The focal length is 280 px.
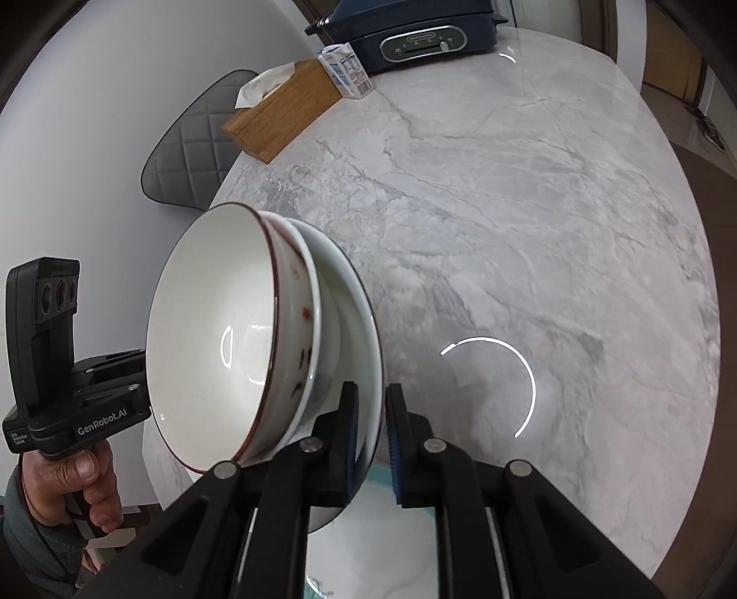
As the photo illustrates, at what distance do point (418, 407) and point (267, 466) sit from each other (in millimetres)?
163

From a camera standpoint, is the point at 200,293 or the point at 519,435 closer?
the point at 200,293

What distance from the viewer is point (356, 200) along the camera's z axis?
30.6cm

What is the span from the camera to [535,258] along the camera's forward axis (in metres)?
0.213

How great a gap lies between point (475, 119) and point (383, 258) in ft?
0.769

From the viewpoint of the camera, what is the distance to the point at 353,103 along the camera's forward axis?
38.1 centimetres

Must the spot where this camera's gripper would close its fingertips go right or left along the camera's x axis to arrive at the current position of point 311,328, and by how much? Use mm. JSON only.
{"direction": "left", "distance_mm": 20}

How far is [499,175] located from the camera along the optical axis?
0.246m

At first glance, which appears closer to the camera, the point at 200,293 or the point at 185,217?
the point at 200,293

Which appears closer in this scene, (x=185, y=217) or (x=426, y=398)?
(x=426, y=398)

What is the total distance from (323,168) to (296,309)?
33.6cm

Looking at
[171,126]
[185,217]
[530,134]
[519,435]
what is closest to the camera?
[519,435]

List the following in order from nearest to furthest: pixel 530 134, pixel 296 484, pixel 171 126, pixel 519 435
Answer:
pixel 296 484
pixel 519 435
pixel 530 134
pixel 171 126

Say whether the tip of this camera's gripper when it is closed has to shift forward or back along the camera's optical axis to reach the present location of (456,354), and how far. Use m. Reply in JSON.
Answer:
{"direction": "forward", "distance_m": 0.091}

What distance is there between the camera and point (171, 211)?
0.714 meters

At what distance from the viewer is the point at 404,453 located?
0.075m

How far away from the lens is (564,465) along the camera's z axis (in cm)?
16.0

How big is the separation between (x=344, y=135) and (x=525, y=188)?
0.273 m

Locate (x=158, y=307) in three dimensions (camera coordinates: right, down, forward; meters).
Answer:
(-0.120, -0.007, 0.128)

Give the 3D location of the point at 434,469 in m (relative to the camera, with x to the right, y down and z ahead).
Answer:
(0.018, 0.043, 0.071)

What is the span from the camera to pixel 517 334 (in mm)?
205

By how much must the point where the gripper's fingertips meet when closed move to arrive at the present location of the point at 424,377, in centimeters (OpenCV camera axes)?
(4.4, 1.1, 9.6)

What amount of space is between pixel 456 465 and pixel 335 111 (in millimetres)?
524

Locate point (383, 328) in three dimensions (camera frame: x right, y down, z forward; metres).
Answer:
(0.013, 0.008, 0.251)

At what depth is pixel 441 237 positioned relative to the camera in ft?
0.832

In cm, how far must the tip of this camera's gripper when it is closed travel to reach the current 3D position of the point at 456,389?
10.9

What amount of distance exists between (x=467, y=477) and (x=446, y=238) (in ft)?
0.743
